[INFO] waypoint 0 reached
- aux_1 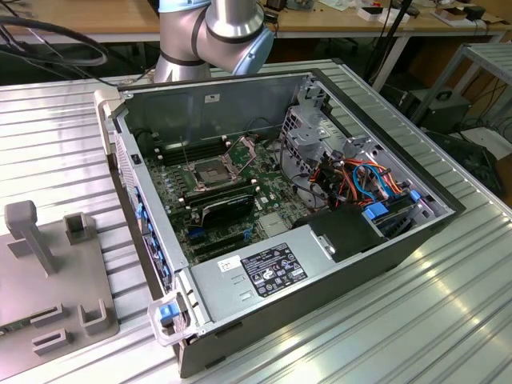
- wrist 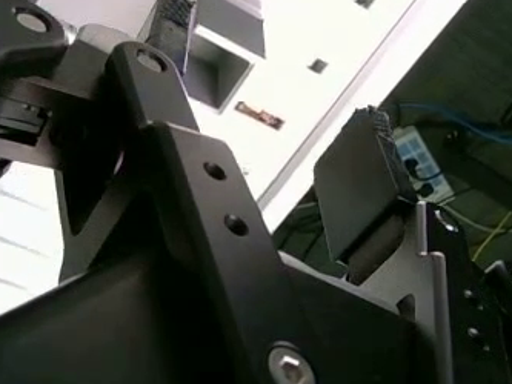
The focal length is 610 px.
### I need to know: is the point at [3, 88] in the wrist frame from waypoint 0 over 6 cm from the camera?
yes

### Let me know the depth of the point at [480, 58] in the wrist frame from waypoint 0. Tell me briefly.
Approximately 121.4 cm.

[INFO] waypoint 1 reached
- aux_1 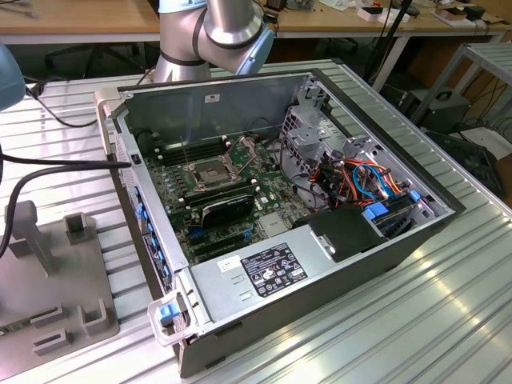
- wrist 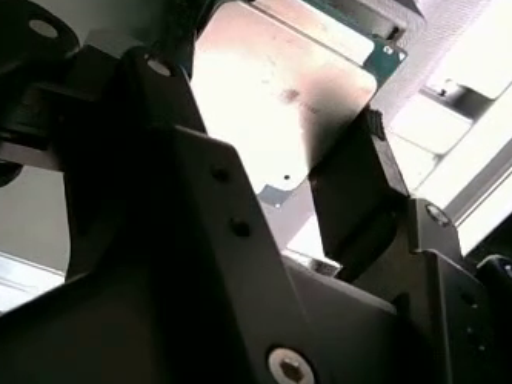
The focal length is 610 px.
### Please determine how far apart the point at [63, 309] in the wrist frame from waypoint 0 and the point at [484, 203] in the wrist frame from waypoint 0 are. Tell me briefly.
Straight line: 148.7 cm.

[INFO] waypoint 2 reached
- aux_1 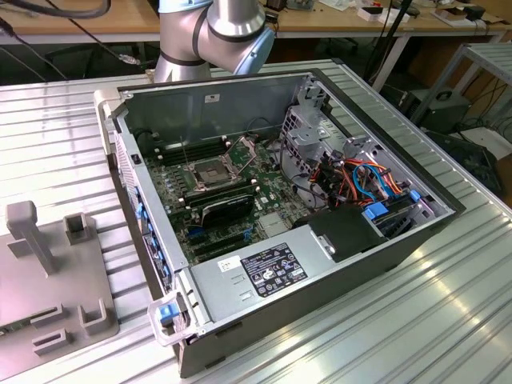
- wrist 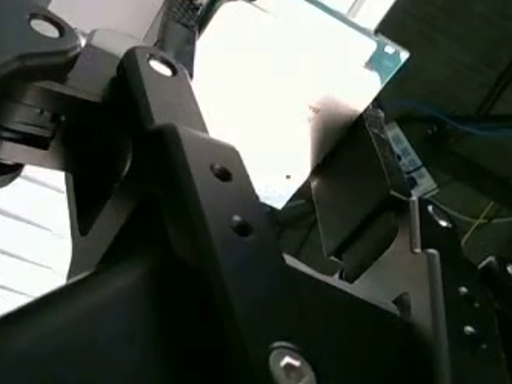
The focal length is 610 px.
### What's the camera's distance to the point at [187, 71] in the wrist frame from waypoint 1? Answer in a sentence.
It's 12.4 cm away.

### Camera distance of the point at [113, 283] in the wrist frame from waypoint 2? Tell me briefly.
Around 7.6 cm.

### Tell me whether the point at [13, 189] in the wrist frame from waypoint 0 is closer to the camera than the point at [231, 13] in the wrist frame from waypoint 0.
no

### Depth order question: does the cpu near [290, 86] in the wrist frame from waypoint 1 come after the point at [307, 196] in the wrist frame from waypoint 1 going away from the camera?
no

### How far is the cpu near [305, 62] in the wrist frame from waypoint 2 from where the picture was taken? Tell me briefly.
14.1 cm from the camera.

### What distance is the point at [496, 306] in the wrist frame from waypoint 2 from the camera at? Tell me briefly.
Depth: 12.3 cm.

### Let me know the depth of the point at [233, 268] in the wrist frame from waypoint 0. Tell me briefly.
7.7 cm.

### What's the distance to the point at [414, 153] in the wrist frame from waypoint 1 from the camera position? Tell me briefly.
Maybe 19.6 cm.

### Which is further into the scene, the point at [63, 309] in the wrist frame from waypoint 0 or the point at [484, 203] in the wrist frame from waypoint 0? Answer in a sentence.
The more distant is the point at [484, 203] in the wrist frame from waypoint 0.

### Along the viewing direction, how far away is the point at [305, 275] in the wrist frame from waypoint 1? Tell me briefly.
Estimated at 9.6 cm.

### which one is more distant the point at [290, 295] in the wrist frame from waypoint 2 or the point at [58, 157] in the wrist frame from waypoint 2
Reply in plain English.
Looks like the point at [58, 157] in the wrist frame from waypoint 2.

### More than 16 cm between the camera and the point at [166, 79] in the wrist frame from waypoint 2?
no

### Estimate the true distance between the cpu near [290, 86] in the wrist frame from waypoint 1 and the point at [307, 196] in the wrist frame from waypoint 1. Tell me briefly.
Estimated: 6.1 cm.

